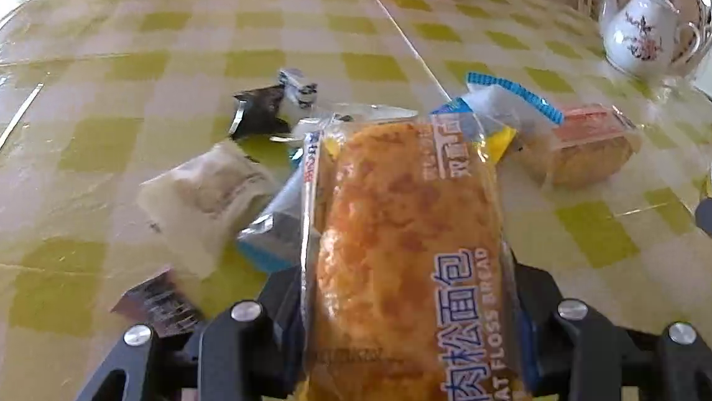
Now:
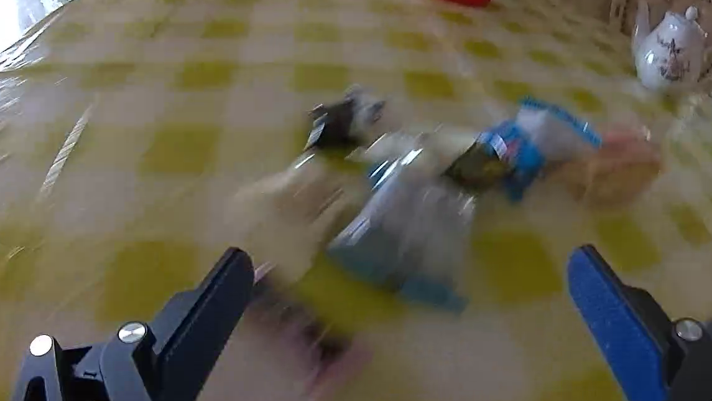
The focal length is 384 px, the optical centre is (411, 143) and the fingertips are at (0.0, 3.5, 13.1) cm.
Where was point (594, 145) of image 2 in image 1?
[553, 122]
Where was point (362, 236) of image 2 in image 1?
[272, 224]
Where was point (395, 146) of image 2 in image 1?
[319, 128]
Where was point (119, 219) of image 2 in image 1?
[35, 217]
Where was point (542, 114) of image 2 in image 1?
[491, 88]
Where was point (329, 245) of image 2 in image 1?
[239, 236]
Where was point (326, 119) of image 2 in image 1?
[246, 104]
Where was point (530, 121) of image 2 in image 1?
[477, 96]
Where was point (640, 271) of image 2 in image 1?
[613, 260]
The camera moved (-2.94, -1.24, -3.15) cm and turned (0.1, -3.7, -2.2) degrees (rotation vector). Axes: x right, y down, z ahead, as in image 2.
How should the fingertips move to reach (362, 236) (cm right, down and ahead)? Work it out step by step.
In image 1: (272, 224)
Lens distortion: too large to triangulate
Depth by eye: about 19.6 cm
Right of the camera: about -2.5 cm
Down from the camera: about 4.9 cm
From the fingertips = (right, down, depth) - fingertips = (-2.5, 4.9, 19.6) - (0.0, 3.5, 13.1) = (-2.5, 1.4, 6.5) cm
If I closed now, would that point be between the fingertips? no
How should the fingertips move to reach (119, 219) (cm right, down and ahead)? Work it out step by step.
In image 1: (35, 217)
Lens distortion: too large to triangulate
Depth by eye: about 18.1 cm
Right of the camera: about -17.9 cm
Down from the camera: about 4.7 cm
From the fingertips = (right, down, depth) - fingertips = (-17.9, 4.7, 18.1) - (0.0, 3.5, 13.1) = (-17.9, 1.2, 5.0) cm
If I closed now, would that point be between the fingertips? no
